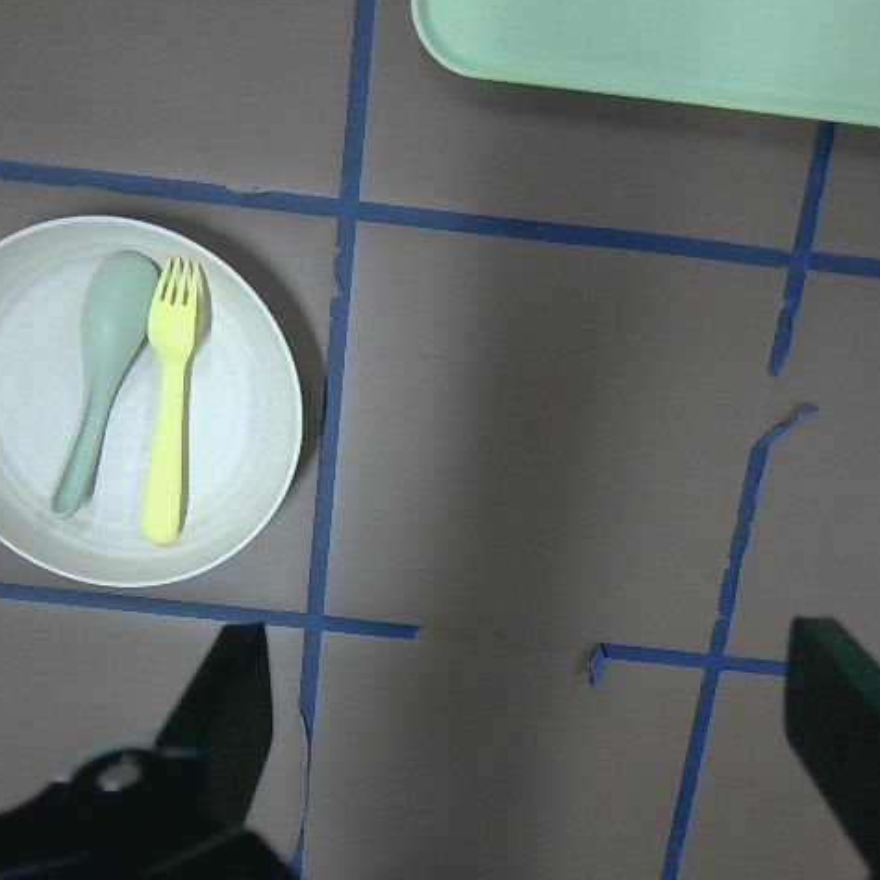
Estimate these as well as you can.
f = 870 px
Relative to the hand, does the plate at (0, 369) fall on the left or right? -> It's left for the plate at (0, 369).
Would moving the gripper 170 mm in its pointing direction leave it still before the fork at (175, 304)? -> yes
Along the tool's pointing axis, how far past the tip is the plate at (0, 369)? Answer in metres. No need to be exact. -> Looks like 0.31 m.
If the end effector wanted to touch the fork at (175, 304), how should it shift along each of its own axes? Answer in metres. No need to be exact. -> You'd move 0.16 m left, 0.04 m up and 0.29 m forward.
